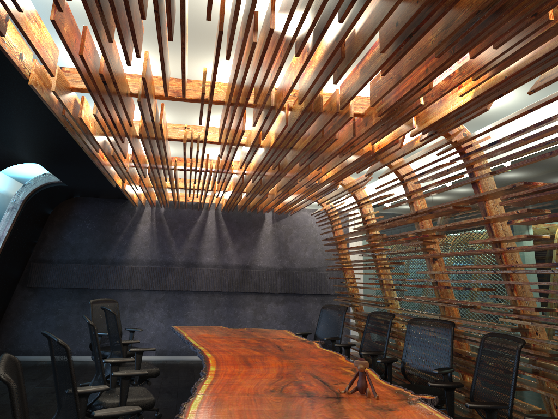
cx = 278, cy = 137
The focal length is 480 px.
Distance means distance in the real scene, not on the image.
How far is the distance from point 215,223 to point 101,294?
2.58 meters

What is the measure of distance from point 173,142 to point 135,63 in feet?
9.48

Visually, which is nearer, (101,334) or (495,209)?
(495,209)

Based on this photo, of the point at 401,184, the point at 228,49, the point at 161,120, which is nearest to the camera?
the point at 228,49

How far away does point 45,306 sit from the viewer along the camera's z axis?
9139 mm

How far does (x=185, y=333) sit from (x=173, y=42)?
435cm

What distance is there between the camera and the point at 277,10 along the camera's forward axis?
365 cm

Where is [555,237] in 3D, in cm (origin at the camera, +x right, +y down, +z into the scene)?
(289, 104, 499)

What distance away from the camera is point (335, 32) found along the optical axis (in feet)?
9.34

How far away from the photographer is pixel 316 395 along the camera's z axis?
11.0 feet

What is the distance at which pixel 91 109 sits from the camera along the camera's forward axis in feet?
15.0

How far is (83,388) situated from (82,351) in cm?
653

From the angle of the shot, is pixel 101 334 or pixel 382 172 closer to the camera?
pixel 101 334

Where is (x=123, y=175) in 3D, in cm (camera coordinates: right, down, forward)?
(-228, 55, 700)

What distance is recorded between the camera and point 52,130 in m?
5.05

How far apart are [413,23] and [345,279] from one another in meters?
6.32

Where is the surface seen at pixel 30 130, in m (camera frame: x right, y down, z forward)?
(-2.65, -0.08, 5.10)

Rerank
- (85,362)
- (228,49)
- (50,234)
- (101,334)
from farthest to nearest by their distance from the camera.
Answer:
(50,234), (85,362), (101,334), (228,49)

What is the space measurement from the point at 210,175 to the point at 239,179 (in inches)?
16.0

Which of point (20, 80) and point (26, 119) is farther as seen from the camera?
point (26, 119)

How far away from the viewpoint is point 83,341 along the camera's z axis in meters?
9.10

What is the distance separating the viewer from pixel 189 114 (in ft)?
19.9

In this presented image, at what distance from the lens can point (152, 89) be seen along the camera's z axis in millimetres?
3871
